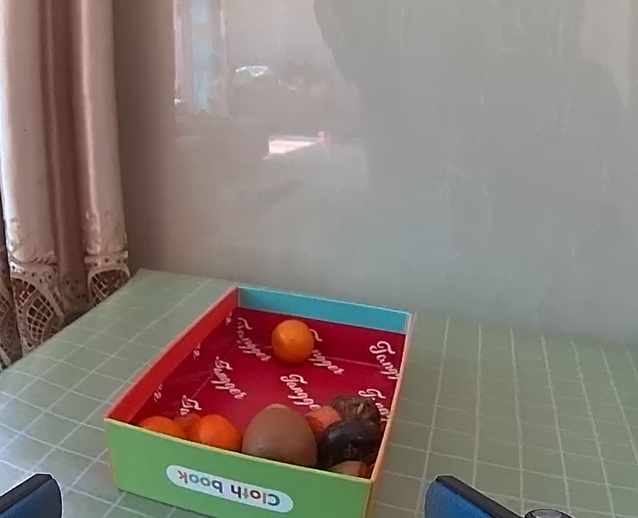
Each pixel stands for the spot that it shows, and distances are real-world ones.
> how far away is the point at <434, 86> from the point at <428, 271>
about 22.1 centimeters
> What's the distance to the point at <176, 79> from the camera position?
about 68.7 centimeters
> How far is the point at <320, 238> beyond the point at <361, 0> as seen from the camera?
about 9.4 centimeters
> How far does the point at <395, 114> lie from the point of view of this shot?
about 63.0 centimeters
